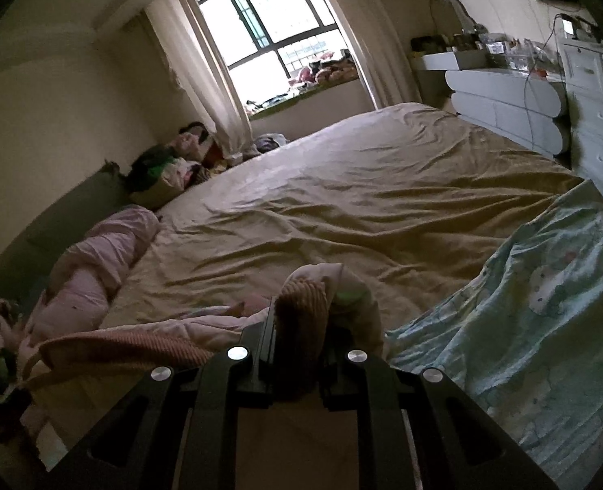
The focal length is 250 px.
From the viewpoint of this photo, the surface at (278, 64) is 99.3 in away.
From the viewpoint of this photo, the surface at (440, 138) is 25.4 in away.
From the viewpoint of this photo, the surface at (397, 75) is 74.2 in away.
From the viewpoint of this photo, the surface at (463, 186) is 17.0 in away.
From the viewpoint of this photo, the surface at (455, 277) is 12.1 in away.
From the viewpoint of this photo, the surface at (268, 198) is 31.9 in away.
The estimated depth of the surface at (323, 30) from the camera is 87.6 in.
